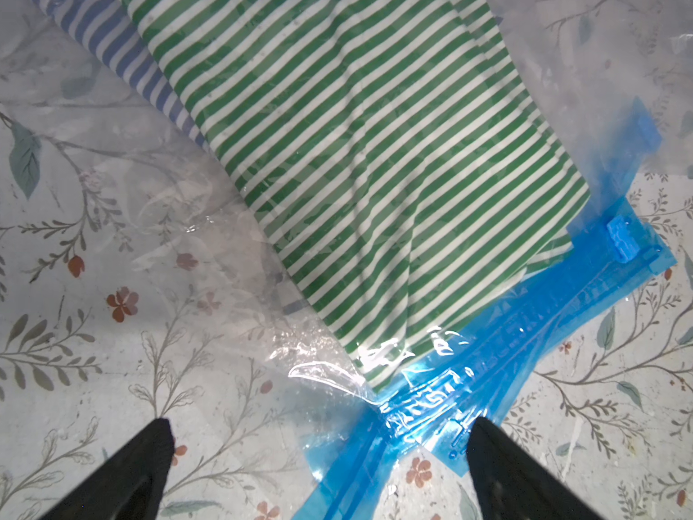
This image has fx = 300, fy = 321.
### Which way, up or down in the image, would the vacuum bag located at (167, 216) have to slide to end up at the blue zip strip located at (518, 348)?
down

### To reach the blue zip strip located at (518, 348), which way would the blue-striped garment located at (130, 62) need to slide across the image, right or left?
right

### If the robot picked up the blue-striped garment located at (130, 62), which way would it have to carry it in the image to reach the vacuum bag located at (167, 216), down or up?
down

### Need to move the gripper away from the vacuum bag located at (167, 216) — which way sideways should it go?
right

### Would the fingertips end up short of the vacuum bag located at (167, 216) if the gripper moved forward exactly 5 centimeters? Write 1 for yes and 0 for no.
1

